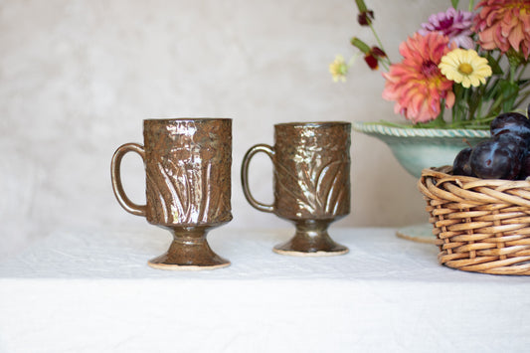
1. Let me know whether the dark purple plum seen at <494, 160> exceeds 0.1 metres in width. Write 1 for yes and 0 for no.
0
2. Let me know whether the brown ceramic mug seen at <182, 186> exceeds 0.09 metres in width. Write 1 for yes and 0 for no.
1
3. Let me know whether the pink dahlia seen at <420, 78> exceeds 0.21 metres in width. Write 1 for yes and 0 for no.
0
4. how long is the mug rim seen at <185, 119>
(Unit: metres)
0.086 metres
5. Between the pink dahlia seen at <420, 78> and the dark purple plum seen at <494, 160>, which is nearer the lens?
the dark purple plum
